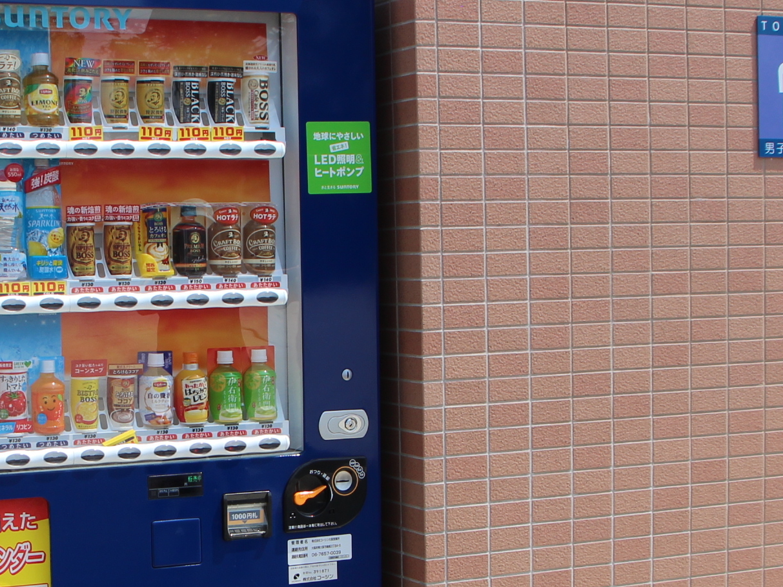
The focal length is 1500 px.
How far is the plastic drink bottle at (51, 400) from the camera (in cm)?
389.3
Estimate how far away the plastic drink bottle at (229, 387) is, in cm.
403.1
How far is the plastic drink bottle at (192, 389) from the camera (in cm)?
401.2
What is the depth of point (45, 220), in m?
3.869
